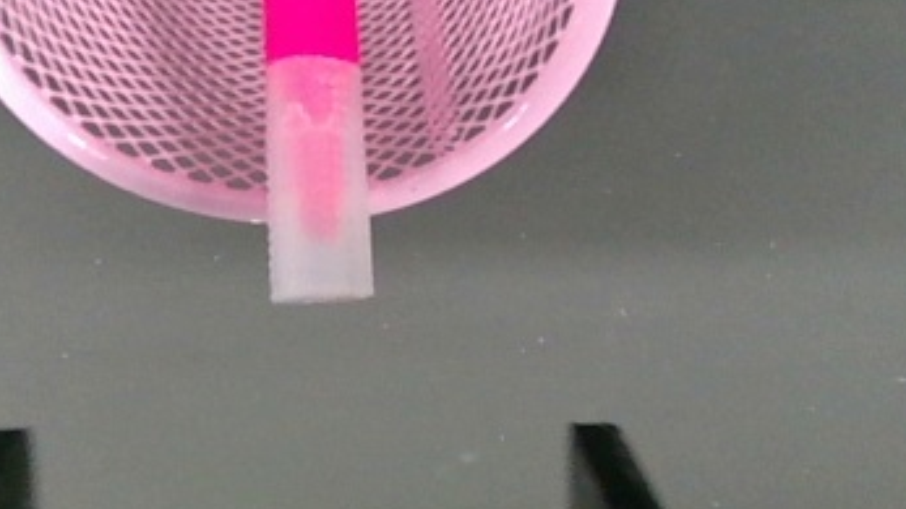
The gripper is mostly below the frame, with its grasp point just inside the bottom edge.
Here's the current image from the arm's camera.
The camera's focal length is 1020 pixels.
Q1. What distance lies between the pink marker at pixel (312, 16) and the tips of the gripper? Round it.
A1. 0.08 m

